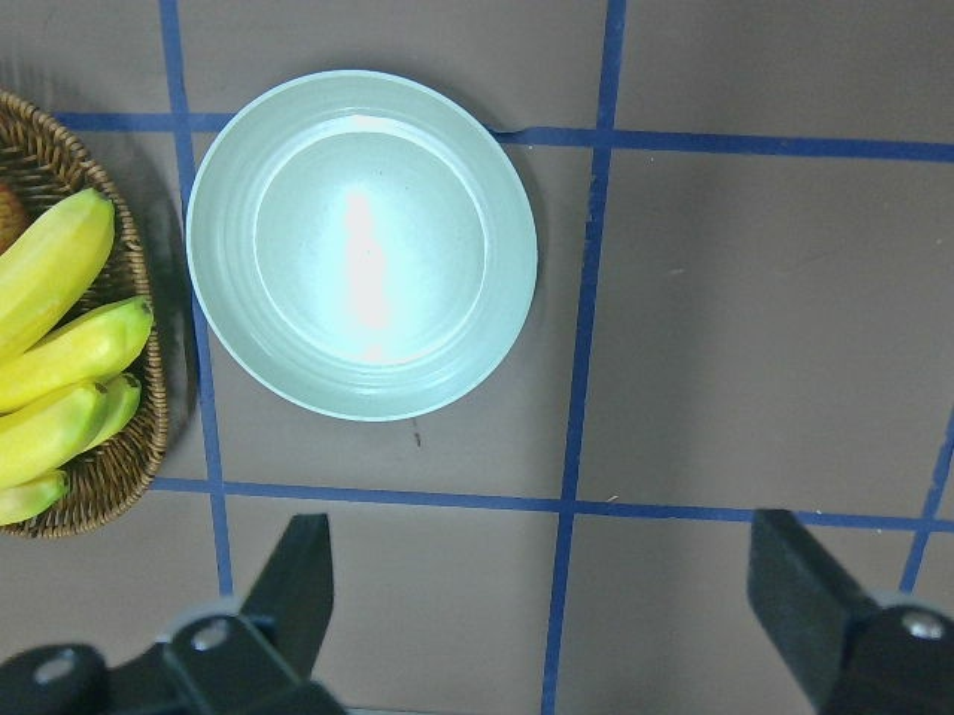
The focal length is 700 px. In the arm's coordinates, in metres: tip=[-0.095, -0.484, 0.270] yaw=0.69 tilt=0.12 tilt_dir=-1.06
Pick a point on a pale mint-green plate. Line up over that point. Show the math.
Pale mint-green plate: pixel (362, 237)
Spot straight below the gripper: (527, 284)
Offset right in the image: about -0.095 m
Offset up in the image: about 0.025 m
Image right, in the arm's axes = (cos(yaw), sin(yaw)) = (cos(0.69), sin(0.69)) = (0.771, 0.637)
Image up, in the arm's axes = (-sin(yaw), cos(yaw)) = (-0.637, 0.771)
Move = offset right * image right + offset up * image up = -0.095 * (0.771, 0.637) + 0.025 * (-0.637, 0.771) = (-0.089, -0.041) m
New position = tip + move = (-0.095, -0.484) + (-0.089, -0.041) = (-0.184, -0.525) m
Length of the move = sqrt((-0.089)^2 + (-0.041)^2) = 0.098 m
Lined up before the move (within 0.02 m)? 0.098 >= 0.02, so no
